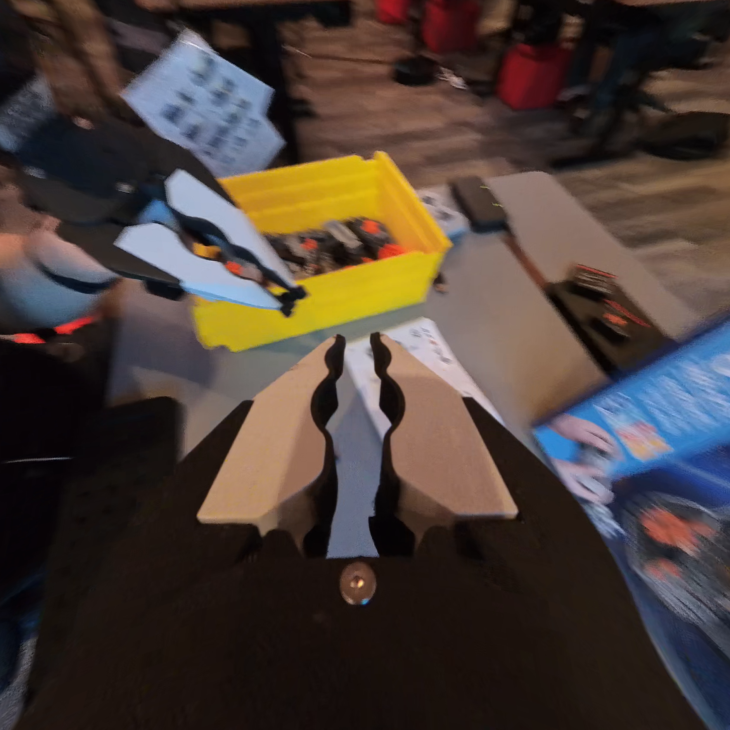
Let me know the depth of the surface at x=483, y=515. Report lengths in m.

0.064 meters

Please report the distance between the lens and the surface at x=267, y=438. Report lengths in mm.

82 millimeters

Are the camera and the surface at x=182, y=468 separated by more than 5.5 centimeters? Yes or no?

Yes

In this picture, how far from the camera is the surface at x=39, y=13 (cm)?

284.0 centimeters

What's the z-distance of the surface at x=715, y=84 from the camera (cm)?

256.5 centimeters

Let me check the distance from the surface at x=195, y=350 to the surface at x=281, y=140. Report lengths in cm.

135.2 centimeters

